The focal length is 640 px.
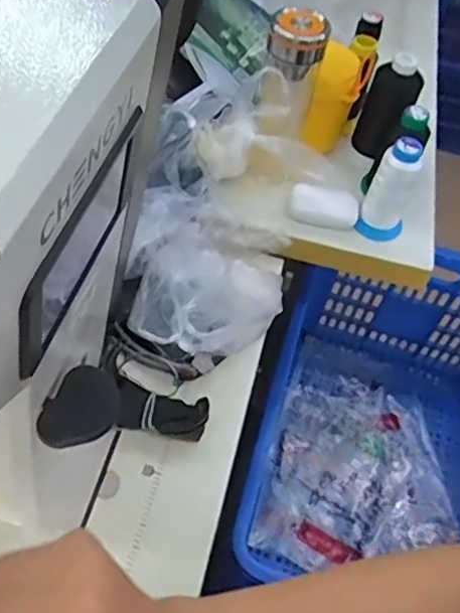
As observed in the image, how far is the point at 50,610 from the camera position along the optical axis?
22.0 centimetres

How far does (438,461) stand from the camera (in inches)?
44.88

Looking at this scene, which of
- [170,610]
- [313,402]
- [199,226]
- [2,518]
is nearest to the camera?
[170,610]

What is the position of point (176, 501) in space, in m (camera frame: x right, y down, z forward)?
(-0.050, 0.181, 0.590)

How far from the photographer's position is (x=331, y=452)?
1.113 m

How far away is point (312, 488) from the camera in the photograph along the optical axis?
3.522 feet

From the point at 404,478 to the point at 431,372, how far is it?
0.258m

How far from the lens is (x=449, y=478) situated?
3.678 ft

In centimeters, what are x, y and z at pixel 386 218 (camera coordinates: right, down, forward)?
(18.4, -10.3, 75.7)

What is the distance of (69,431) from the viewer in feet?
1.307

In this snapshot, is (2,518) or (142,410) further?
(142,410)

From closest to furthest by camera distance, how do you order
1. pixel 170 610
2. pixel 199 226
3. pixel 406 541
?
pixel 170 610
pixel 199 226
pixel 406 541

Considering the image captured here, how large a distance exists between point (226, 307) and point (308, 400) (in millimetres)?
564

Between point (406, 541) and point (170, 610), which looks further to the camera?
point (406, 541)

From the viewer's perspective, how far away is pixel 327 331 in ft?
4.148

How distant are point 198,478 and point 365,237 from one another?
349 mm

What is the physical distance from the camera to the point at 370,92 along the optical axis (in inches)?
31.14

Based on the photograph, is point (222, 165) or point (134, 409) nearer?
point (134, 409)

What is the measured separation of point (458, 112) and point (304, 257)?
1.364 meters

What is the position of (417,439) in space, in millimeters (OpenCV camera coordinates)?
(335, 238, 1161)

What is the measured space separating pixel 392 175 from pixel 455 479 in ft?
2.106

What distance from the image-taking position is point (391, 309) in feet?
3.839

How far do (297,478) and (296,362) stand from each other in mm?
225
